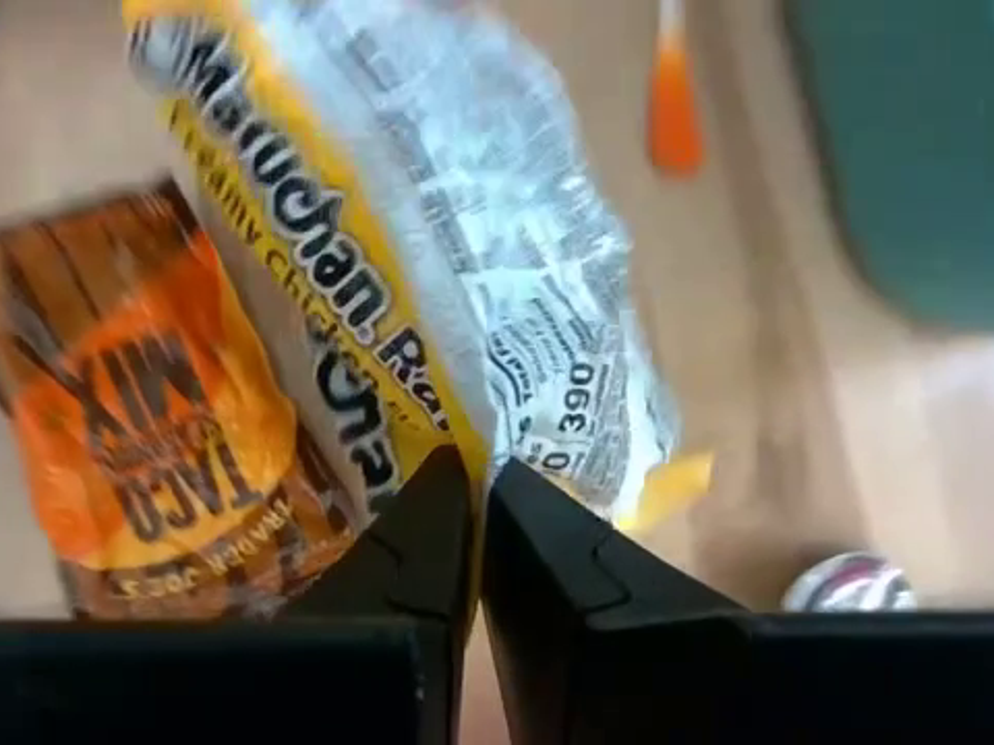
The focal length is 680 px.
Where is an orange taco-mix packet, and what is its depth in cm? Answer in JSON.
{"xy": [152, 414], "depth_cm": 16.8}
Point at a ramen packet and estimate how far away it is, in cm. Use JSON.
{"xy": [487, 450], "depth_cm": 10.1}
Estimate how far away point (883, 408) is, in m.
0.214
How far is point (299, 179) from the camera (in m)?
0.107
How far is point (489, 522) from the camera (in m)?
0.091
